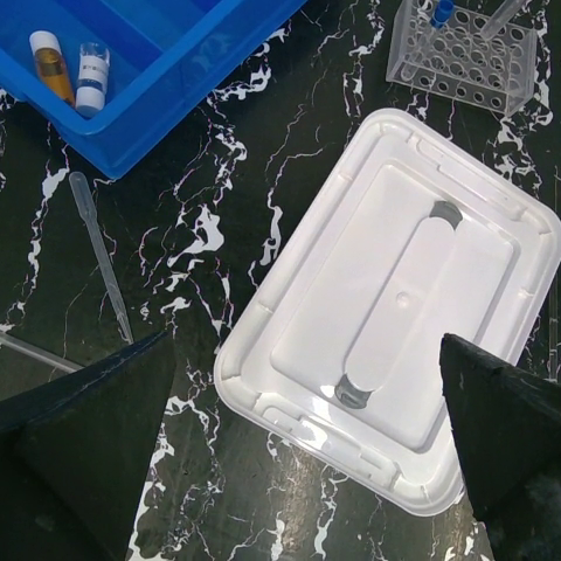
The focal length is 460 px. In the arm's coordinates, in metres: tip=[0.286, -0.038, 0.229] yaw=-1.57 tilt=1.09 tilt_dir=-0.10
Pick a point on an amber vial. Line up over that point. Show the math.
Amber vial: pixel (44, 43)
Going straight down, the gripper lands at: (253, 365)
Error right in the picture ~ -0.172 m
Error up in the picture ~ 0.240 m
Picture right, in the arm's axes = (cos(yaw), sin(yaw)) = (cos(-1.57), sin(-1.57)) = (0.001, -1.000)
Picture up, in the arm's axes = (-sin(yaw), cos(yaw)) = (1.000, 0.001)
Move = error right * picture right + error up * picture up = -0.172 * (0.001, -1.000) + 0.240 * (1.000, 0.001) = (0.240, 0.172) m
Target = tip + move = (0.286, -0.038) + (0.240, 0.172) = (0.526, 0.134) m
Length of the move = sqrt(0.240**2 + 0.172**2) = 0.295 m
Already lined up (within 0.02 m)? 0.295 >= 0.02, so no
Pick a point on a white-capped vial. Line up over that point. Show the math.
White-capped vial: pixel (94, 55)
Going straight down, the gripper lands at: (253, 365)
Error right in the picture ~ -0.135 m
Error up in the picture ~ 0.234 m
Picture right, in the arm's axes = (cos(yaw), sin(yaw)) = (cos(-1.57), sin(-1.57)) = (0.001, -1.000)
Picture up, in the arm's axes = (-sin(yaw), cos(yaw)) = (1.000, 0.001)
Move = error right * picture right + error up * picture up = -0.135 * (0.001, -1.000) + 0.234 * (1.000, 0.001) = (0.234, 0.135) m
Target = tip + move = (0.286, -0.038) + (0.234, 0.135) = (0.520, 0.097) m
Length of the move = sqrt(0.234**2 + 0.135**2) = 0.270 m
Already lined up (within 0.02 m)? 0.270 >= 0.02, so no
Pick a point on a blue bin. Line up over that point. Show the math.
Blue bin: pixel (174, 49)
Going straight down, the gripper lands at: (253, 365)
Error right in the picture ~ -0.066 m
Error up in the picture ~ 0.203 m
Picture right, in the arm's axes = (cos(yaw), sin(yaw)) = (cos(-1.57), sin(-1.57)) = (0.001, -1.000)
Picture up, in the arm's axes = (-sin(yaw), cos(yaw)) = (1.000, 0.001)
Move = error right * picture right + error up * picture up = -0.066 * (0.001, -1.000) + 0.203 * (1.000, 0.001) = (0.203, 0.066) m
Target = tip + move = (0.286, -0.038) + (0.203, 0.066) = (0.489, 0.028) m
Length of the move = sqrt(0.203**2 + 0.066**2) = 0.213 m
Already lined up (within 0.02 m)? 0.213 >= 0.02, so no
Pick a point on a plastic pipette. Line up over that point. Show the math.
Plastic pipette: pixel (87, 207)
Going straight down, the gripper lands at: (253, 365)
Error right in the picture ~ -0.133 m
Error up in the picture ~ 0.118 m
Picture right, in the arm's axes = (cos(yaw), sin(yaw)) = (cos(-1.57), sin(-1.57)) = (0.001, -1.000)
Picture up, in the arm's axes = (-sin(yaw), cos(yaw)) = (1.000, 0.001)
Move = error right * picture right + error up * picture up = -0.133 * (0.001, -1.000) + 0.118 * (1.000, 0.001) = (0.118, 0.133) m
Target = tip + move = (0.286, -0.038) + (0.118, 0.133) = (0.404, 0.095) m
Length of the move = sqrt(0.118**2 + 0.133**2) = 0.178 m
Already lined up (within 0.02 m)? 0.178 >= 0.02, so no
